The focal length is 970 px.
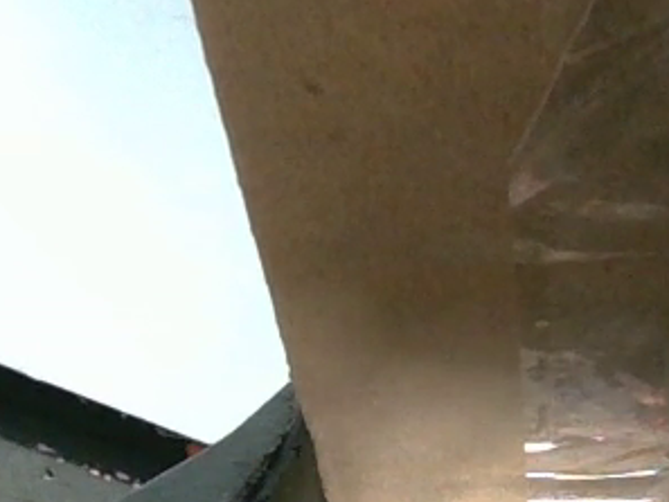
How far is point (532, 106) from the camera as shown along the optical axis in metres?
0.09

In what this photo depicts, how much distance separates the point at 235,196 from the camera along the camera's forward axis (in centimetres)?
24.0

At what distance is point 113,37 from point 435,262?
14.3cm

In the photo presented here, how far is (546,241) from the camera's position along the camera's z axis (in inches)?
3.78

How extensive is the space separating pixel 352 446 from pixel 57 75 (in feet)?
0.47

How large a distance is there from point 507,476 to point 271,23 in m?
0.06

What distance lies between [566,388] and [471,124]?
0.03 meters

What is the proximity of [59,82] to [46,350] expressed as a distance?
0.07 meters

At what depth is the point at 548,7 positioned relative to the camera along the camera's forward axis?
0.08 meters

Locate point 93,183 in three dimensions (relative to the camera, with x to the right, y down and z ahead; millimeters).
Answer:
(-54, -15, 239)

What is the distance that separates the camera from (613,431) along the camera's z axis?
10.8cm

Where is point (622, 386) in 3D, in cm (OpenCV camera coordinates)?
(3.2, 1.5, 10.4)

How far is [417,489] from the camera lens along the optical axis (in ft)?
0.38

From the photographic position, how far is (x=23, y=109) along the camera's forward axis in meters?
0.23

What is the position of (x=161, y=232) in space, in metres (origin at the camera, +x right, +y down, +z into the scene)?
(-0.040, -0.004, 0.245)

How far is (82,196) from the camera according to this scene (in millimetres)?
241

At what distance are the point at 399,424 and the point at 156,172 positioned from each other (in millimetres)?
142

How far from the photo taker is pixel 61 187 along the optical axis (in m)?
0.24
